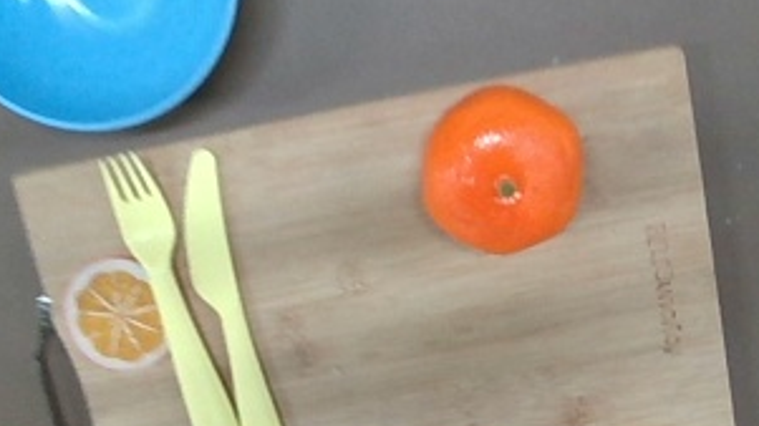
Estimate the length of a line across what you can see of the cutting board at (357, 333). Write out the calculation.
True span ≈ 32.3 cm
Opposite edges: (81, 384), (711, 270)
Span in the image = √((711 - 81)² + (384 - 270)²) = 640 px
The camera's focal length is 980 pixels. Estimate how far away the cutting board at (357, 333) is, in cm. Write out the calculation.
Distance = focal length · true span / span in the image = 980 · 32.3 / 640 = 49.5 cm
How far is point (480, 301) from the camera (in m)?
0.489
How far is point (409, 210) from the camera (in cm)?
47.8
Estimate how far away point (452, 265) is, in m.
0.484
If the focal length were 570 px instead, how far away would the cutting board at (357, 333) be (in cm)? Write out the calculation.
Distance = focal length · true span / span in the image = 570 · 32.3 / 640 = 28.8 cm
